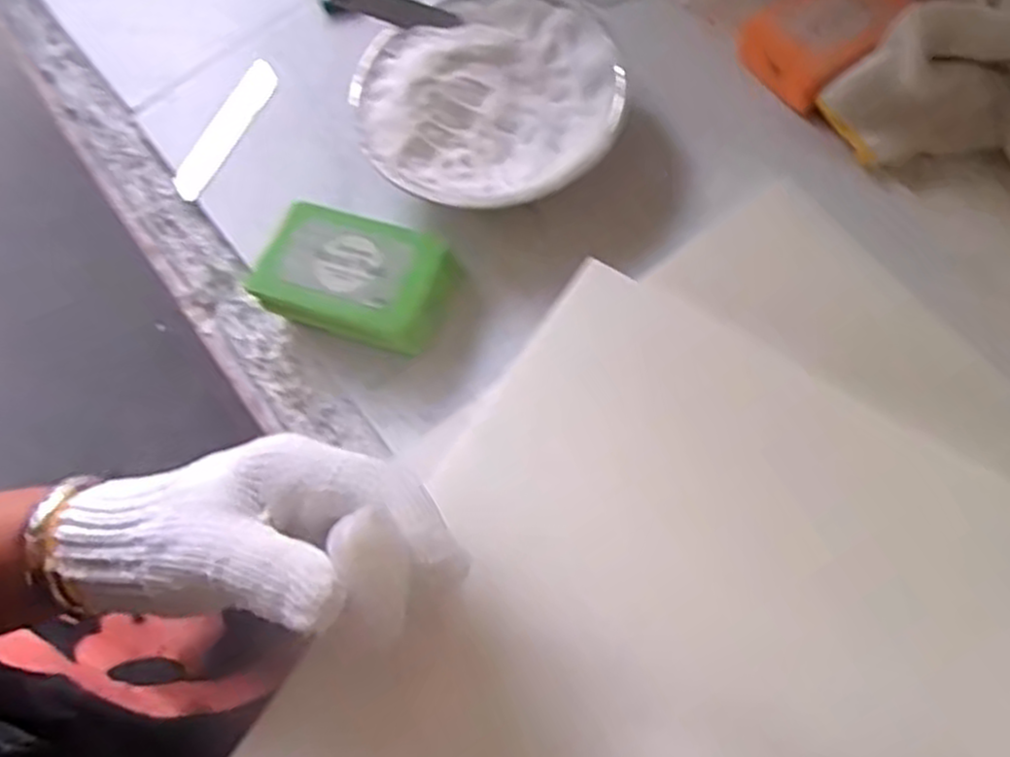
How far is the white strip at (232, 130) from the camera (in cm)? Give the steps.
Endpoints: (271, 65), (179, 195)
Actual size ≈ 9.9 cm
Size in the image = √((271 − 179)² + (195 − 65)²) = 159 px
Focal length ≈ 780 px
Distance = focal length × actual size / size in the image = 780 × 9.9 / 159 = 48.6 cm
